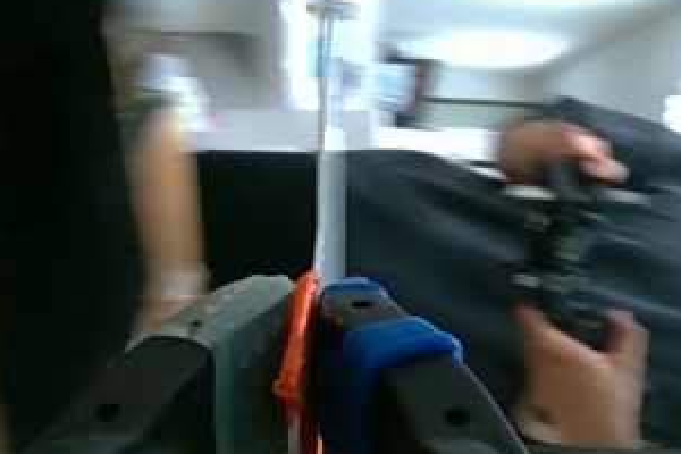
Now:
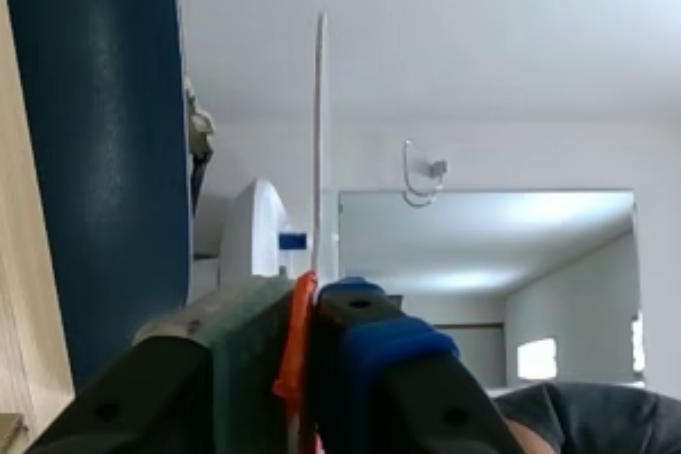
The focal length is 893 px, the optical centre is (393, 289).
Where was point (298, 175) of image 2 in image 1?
out of view
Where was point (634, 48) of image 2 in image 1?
out of view
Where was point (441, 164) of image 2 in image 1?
out of view
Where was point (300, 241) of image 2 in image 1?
out of view
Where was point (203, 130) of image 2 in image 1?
out of view
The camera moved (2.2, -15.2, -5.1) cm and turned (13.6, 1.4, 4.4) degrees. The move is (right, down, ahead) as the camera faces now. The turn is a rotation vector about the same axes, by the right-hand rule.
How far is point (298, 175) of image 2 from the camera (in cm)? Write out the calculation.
Match in image 1: out of view, so can't triangulate
Estimated depth ≈ 273.3 cm
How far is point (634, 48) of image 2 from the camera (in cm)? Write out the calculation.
Match in image 1: out of view, so can't triangulate
Estimated depth ≈ 222.1 cm
